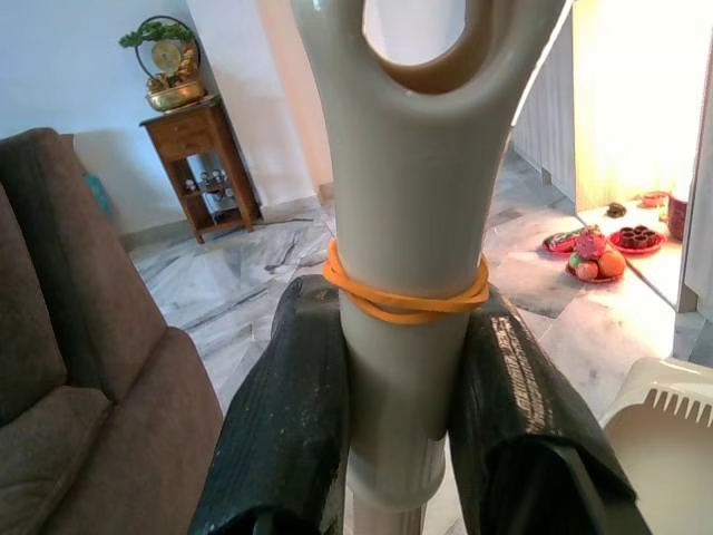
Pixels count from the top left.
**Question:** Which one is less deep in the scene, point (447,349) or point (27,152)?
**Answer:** point (447,349)

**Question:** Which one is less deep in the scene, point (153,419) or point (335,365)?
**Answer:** point (335,365)

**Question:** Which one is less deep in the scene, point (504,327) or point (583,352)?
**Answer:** point (504,327)

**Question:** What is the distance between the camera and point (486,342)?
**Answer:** 74 millimetres

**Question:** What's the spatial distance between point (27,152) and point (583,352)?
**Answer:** 1286 millimetres

